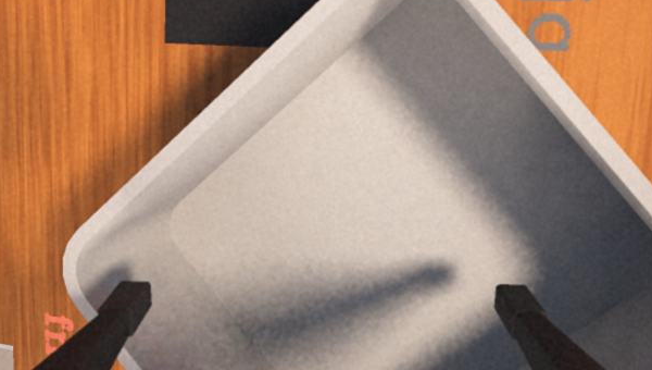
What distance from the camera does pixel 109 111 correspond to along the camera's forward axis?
0.234m

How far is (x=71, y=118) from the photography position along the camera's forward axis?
0.782 feet

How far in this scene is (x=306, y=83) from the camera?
204mm

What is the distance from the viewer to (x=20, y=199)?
0.251 meters

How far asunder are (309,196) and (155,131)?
64 millimetres

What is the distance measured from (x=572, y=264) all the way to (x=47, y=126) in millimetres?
198

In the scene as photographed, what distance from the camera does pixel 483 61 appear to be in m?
0.194

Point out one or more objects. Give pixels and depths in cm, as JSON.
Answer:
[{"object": "bin", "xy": [400, 226], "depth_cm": 21.1}]

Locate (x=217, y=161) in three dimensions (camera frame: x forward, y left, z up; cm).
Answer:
(21.3, 3.7, 0.8)

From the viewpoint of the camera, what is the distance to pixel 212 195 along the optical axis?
0.741 ft

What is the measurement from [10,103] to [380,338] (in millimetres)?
169

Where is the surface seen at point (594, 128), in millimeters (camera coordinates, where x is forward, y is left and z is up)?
(139, -61, 13)

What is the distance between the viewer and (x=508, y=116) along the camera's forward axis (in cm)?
19.6

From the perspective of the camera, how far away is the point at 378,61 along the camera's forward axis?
0.665ft
